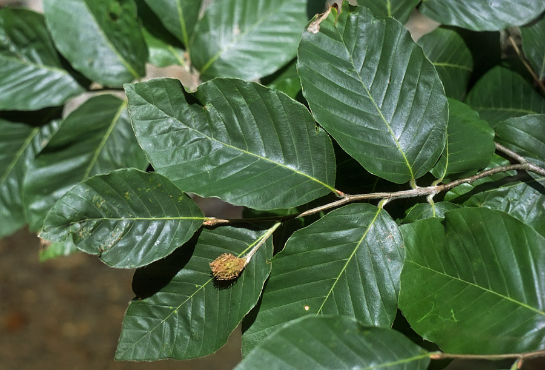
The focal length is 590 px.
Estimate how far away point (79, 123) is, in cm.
38.0
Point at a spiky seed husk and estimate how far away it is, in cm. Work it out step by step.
Pixel: (227, 266)
Opposite edges: (212, 269), (245, 263)
Size in pixels = √((245 − 212)² + (269 − 263)²) = 34 px
Physical size ≈ 1.6 cm
Distance from the camera = focal length × physical size ÷ size in pixels = 590 × 1.6 ÷ 34 = 27.8 cm
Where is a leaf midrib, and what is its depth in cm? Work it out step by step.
Pixel: (240, 149)
Opposite edges: (135, 91), (335, 191)
Size in pixels = √((335 − 135)² + (191 − 91)²) = 224 px
Physical size ≈ 10.8 cm
Distance from the camera = focal length × physical size ÷ size in pixels = 590 × 10.8 ÷ 224 = 28.4 cm
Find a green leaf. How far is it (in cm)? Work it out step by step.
Pixel: (232, 142)
Opposite edges: (129, 108), (334, 175)
Size in pixels = √((334 − 129)² + (175 − 108)²) = 216 px
Physical size ≈ 10.2 cm
Distance from the camera = focal length × physical size ÷ size in pixels = 590 × 10.2 ÷ 216 = 27.9 cm
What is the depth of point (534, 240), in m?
0.27
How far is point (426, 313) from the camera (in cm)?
27.2
